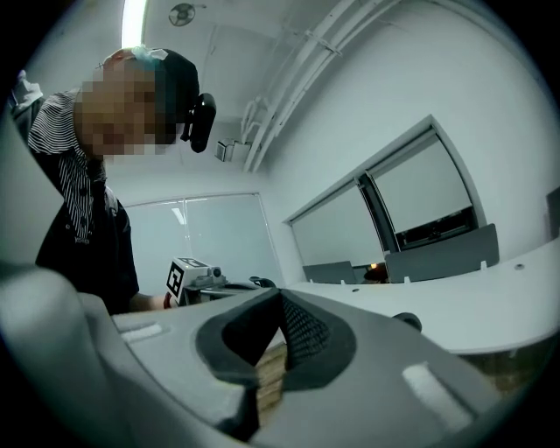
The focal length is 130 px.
Query: What's the distance from my viewpoint to the spot at (244, 278)? Use a full sentence.
Result: In this image, the depth of the spot at (244, 278) is roughly 1.74 m.
Query: What's the distance from my viewpoint to the spot at (379, 143)? Use a full sentence.
Result: In this image, the depth of the spot at (379, 143) is roughly 0.82 m.
Query: What's the distance from my viewpoint to the spot at (171, 248)? Use a full sentence.
Result: In this image, the depth of the spot at (171, 248) is roughly 1.43 m.
